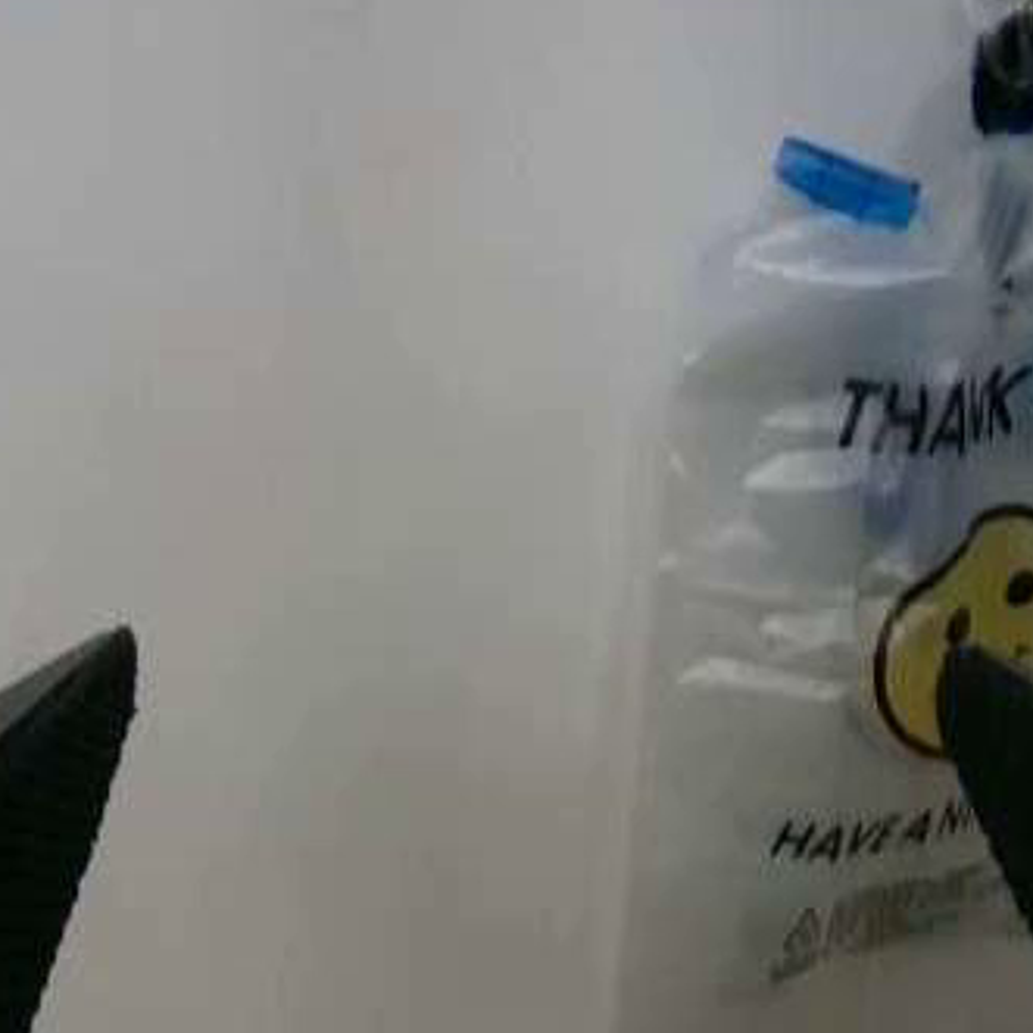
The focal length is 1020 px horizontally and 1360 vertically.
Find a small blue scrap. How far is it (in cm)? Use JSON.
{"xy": [837, 182], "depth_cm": 46.2}
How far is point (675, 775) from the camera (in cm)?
48.4
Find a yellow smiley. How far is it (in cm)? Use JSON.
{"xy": [1015, 594], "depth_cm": 48.6}
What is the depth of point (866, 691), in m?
0.470
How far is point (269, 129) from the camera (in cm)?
45.4
